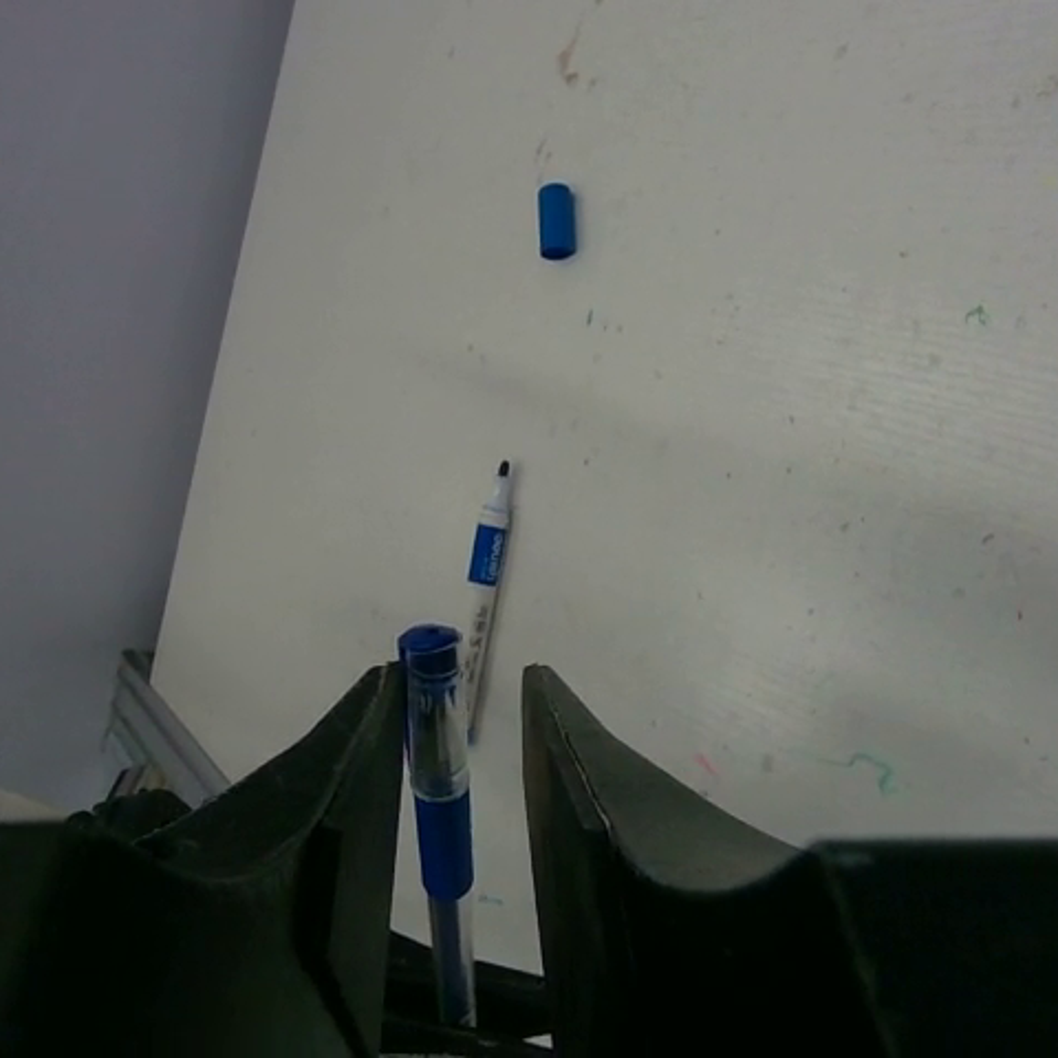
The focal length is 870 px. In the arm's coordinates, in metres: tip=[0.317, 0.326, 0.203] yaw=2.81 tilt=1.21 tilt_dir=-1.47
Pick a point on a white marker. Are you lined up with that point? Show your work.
White marker: at (492, 527)
Going straight down, the gripper lands at: (911, 655)
Offset right in the image ≈ -0.176 m
Offset up in the image ≈ 0.061 m
Image right, in the arm's axes = (cos(yaw), sin(yaw)) = (cos(2.81), sin(2.81)) = (-0.946, 0.326)
Image up, in the arm's axes = (-sin(yaw), cos(yaw)) = (-0.326, -0.946)
Move = offset right × image right + offset up × image up = -0.176 × (-0.946, 0.326) + 0.061 × (-0.326, -0.946) = (0.147, -0.115) m
Goal = tip + move = (0.317, 0.326) + (0.147, -0.115) = (0.464, 0.211) m
Distance to move = √(0.147² + (-0.115)²) = 0.187 m
Lined up (within 0.02 m)? 0.187 ≥ 0.02, so no
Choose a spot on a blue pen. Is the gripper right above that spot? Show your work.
Blue pen: at (439, 776)
Going straight down, the gripper lands at: (911, 655)
Offset right in the image ≈ -0.006 m
Offset up in the image ≈ -0.022 m
Image right, in the arm's axes = (cos(yaw), sin(yaw)) = (cos(2.81), sin(2.81)) = (-0.946, 0.326)
Image up, in the arm's axes = (-sin(yaw), cos(yaw)) = (-0.326, -0.946)
Move = offset right × image right + offset up × image up = -0.006 × (-0.946, 0.326) + (-0.022) × (-0.326, -0.946) = (0.013, 0.019) m
Goal = tip + move = (0.317, 0.326) + (0.013, 0.019) = (0.330, 0.345) m
Distance to move = √(0.013² + 0.019²) = 0.023 m
Lined up (within 0.02 m)? 0.023 ≥ 0.02, so no
